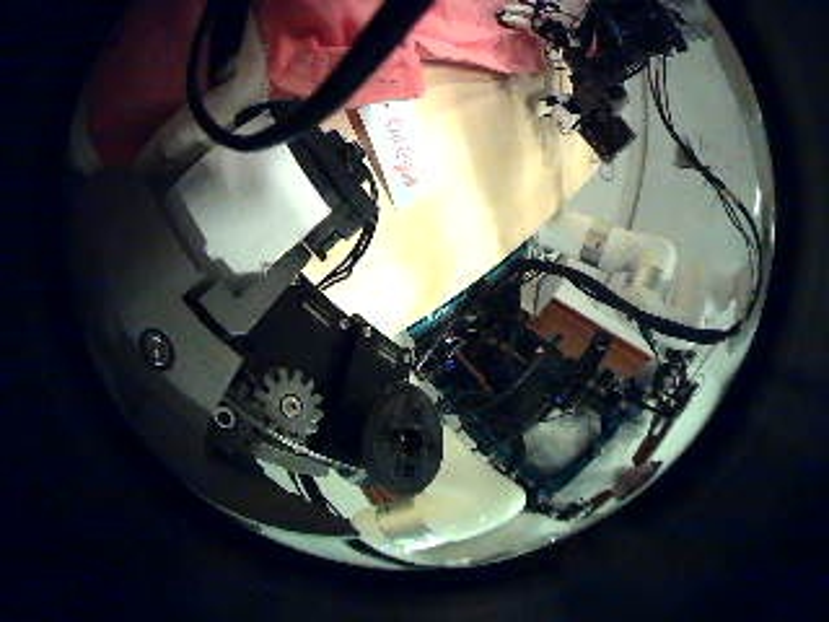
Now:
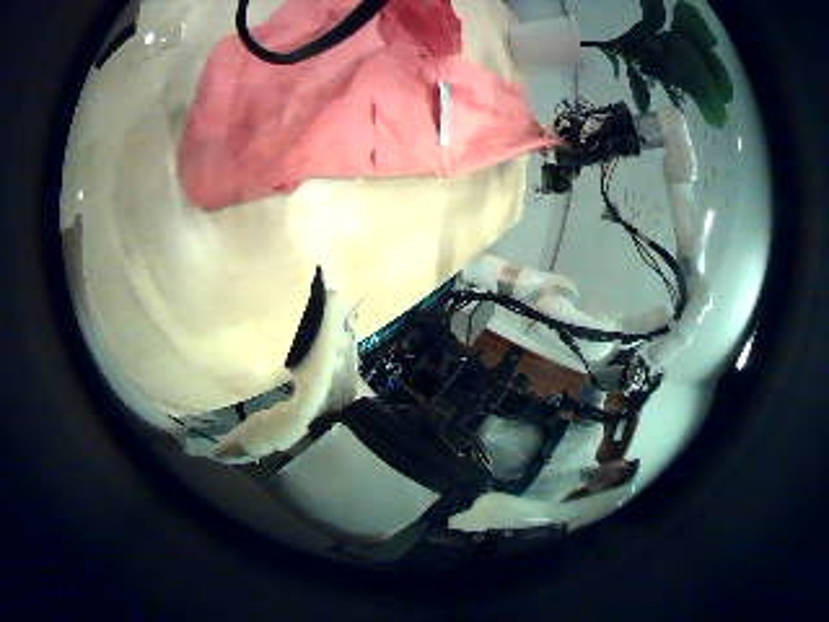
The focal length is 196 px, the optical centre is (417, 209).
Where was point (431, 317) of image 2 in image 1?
[496, 294]
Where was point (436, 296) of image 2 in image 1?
[505, 265]
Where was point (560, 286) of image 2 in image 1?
[656, 253]
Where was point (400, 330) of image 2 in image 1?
[461, 306]
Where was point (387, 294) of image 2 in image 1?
[442, 265]
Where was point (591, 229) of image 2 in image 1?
[670, 186]
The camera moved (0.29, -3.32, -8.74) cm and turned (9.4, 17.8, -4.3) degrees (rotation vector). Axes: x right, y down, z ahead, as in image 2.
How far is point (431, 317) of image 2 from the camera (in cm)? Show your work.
Match in image 1: (496, 294)
Lens distortion: too large to triangulate
Depth ≈ 49.0 cm
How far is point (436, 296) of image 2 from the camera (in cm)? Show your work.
Match in image 1: (505, 265)
Lens distortion: small
With the camera's turn undone = (505, 265) rotated by (-9.4, -17.8, 4.3) degrees = (437, 300)
Disparity in y = 300 - 296 = 4 px, too small to triangulate
Depth ≈ 49.4 cm
